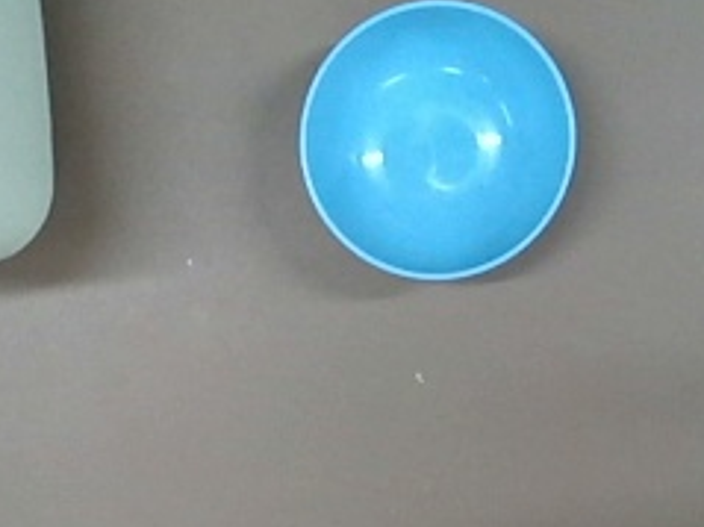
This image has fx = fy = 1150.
Relative to the camera, the blue bowl sits at a depth of 0.589 metres.
The true width of the blue bowl is 0.136 metres.
